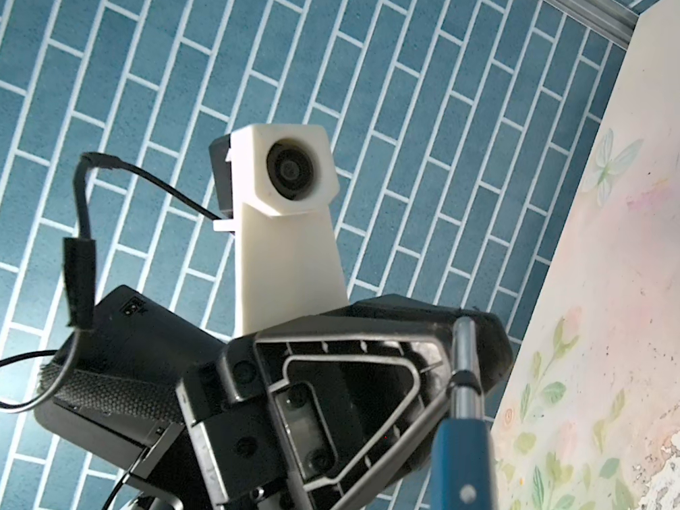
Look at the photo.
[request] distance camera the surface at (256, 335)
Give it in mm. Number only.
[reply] 150
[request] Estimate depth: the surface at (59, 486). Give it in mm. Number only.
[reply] 686
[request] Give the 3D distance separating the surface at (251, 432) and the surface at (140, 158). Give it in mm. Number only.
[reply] 566
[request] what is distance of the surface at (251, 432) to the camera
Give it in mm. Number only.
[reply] 152
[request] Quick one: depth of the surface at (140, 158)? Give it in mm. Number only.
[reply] 656
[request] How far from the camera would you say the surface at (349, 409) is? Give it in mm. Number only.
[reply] 151
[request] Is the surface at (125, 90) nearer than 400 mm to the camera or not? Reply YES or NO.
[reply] NO
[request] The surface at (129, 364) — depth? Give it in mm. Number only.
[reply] 214
